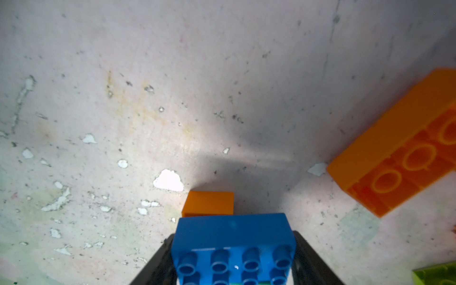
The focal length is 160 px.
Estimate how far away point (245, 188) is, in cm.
11.3
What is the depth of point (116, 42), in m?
0.079
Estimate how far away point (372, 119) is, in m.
0.090
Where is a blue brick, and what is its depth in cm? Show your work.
Pixel: (232, 231)
Edge pixels: (171, 249), (296, 249)
Size in pixels = 296 − 171 = 125 px
Actual size ≈ 6.1 cm
Depth = focal length × actual size ÷ size in pixels = 160 × 6.1 ÷ 125 = 7.8 cm
